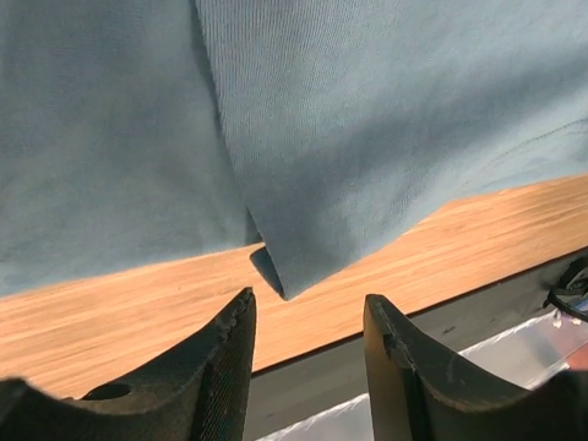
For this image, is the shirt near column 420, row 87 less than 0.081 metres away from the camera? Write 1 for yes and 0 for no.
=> 0
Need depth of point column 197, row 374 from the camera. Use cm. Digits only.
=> 8.0
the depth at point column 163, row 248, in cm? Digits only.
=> 15.0
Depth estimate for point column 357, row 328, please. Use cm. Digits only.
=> 29.0
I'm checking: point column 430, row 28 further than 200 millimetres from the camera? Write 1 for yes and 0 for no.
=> 0
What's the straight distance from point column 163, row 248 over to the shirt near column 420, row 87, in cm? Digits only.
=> 8.9
